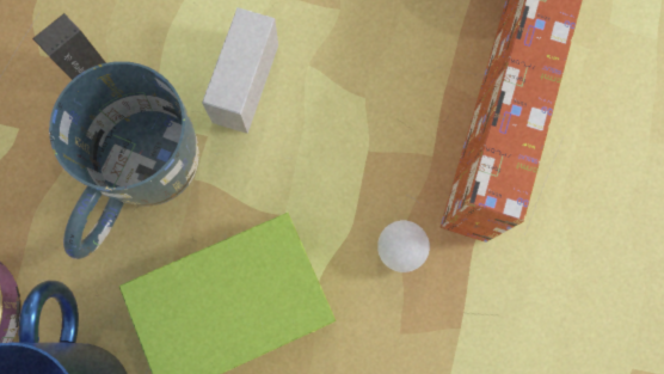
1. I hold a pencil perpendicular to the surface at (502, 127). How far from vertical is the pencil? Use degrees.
0 degrees.
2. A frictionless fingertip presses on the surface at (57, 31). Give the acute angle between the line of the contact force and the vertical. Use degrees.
0 degrees.
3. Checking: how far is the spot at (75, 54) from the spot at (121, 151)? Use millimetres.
71 millimetres.
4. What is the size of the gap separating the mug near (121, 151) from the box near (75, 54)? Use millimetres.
24 millimetres.
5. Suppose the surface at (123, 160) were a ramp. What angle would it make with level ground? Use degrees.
0 degrees.
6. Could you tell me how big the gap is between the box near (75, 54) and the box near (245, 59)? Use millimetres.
77 millimetres.
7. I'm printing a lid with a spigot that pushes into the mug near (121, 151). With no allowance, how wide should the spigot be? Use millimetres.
75 millimetres.
